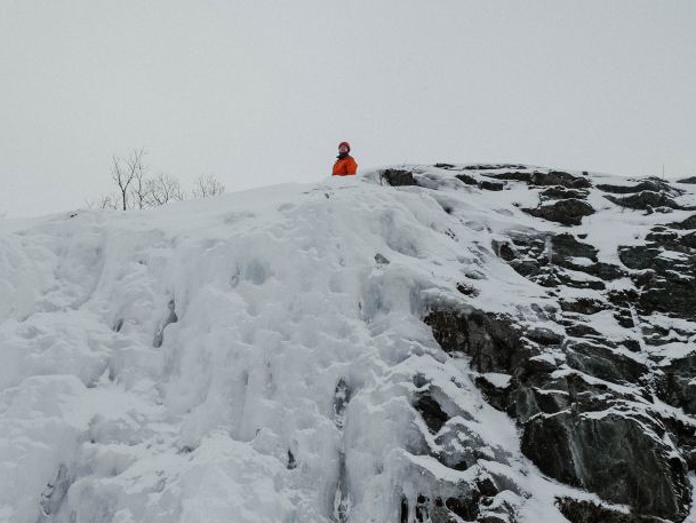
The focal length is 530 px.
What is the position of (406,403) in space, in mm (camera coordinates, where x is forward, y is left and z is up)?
(7917, -890, -2173)

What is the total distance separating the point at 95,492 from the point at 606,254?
10.8m

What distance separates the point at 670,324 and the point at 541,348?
284cm

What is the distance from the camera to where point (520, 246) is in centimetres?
1198

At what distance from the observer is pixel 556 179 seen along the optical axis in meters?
15.6

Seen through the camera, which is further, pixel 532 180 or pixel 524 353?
pixel 532 180

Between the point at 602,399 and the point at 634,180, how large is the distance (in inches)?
359

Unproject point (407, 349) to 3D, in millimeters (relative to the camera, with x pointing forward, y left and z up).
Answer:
(8803, -1003, -1497)

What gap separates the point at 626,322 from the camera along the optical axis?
10.0 meters

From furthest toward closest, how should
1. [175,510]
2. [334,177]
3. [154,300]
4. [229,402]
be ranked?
[334,177] > [154,300] > [229,402] > [175,510]

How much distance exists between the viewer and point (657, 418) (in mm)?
8208

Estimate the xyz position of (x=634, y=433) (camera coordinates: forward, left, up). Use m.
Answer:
(7.82, -4.35, -2.61)

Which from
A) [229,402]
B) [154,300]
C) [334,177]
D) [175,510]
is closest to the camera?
[175,510]

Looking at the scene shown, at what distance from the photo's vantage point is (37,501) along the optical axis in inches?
275

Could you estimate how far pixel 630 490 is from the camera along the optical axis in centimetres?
734

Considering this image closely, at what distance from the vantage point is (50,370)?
8.37 metres

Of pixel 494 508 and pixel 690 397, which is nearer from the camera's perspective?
pixel 494 508

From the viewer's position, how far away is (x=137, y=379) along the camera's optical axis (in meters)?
8.62

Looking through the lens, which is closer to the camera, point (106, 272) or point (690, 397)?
point (690, 397)

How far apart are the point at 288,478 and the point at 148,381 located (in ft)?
9.76

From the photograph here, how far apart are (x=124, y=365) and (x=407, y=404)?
4.78m

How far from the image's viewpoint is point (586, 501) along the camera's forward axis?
7319 millimetres

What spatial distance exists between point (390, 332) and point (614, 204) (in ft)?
27.7
